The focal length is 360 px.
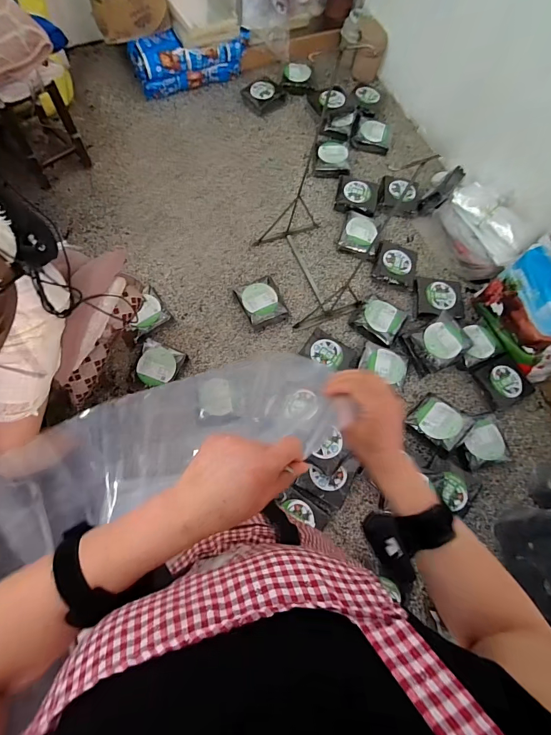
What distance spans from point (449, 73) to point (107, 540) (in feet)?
8.211

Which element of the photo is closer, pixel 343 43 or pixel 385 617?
pixel 385 617

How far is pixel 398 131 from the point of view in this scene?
1.962 metres

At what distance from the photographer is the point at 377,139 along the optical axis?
6.163 ft

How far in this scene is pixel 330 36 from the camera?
1.996 m

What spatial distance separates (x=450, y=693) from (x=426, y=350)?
55.17 inches

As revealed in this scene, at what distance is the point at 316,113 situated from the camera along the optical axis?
1883 millimetres

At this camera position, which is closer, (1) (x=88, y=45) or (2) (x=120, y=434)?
(2) (x=120, y=434)

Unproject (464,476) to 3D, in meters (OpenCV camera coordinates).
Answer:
(0.709, 0.408, 1.431)

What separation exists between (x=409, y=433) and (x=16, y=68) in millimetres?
1961

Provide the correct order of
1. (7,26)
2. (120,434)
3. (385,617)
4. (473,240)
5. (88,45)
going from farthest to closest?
(88,45), (473,240), (7,26), (120,434), (385,617)

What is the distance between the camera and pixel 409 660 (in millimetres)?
209

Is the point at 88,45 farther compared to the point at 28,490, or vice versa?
the point at 88,45

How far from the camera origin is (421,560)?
40.9 centimetres

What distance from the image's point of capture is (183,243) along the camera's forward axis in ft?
5.317

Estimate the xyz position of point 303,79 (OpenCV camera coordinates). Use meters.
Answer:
(0.146, -1.566, 1.917)

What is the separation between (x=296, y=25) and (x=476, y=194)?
138.4 cm

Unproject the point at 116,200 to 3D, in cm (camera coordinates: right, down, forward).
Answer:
(-76.1, -79.8, 164.6)

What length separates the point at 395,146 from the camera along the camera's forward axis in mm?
1927

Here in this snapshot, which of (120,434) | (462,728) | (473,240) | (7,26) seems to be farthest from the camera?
(473,240)

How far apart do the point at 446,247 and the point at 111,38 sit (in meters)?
1.958

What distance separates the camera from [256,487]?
0.953ft

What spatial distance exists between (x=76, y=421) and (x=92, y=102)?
1872 millimetres
